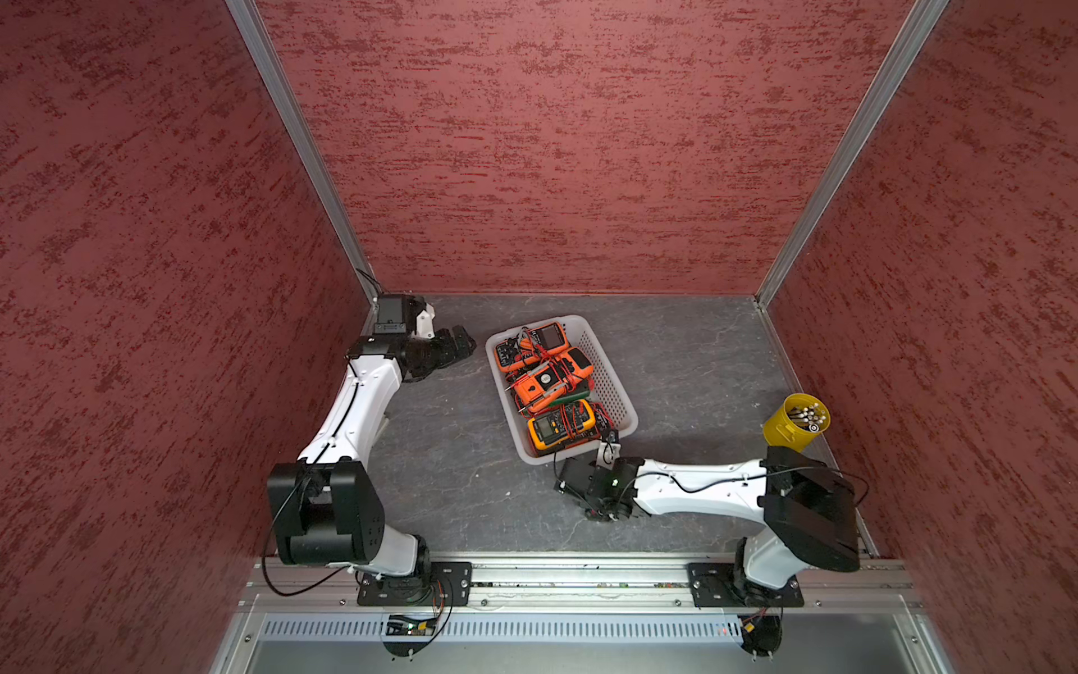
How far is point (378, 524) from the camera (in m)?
0.48
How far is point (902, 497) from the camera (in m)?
0.78
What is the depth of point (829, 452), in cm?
98.2
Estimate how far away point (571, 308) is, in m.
1.21
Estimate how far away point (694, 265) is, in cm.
118.4
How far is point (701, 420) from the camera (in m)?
0.98
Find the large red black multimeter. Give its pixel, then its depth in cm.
(589, 420), 87.4 cm
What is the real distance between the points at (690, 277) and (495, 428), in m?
0.72
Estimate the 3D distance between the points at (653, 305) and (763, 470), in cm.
78.3
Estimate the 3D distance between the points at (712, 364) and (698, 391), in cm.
9.8
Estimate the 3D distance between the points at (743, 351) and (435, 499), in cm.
86.8
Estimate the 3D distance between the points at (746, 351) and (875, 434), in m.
0.34
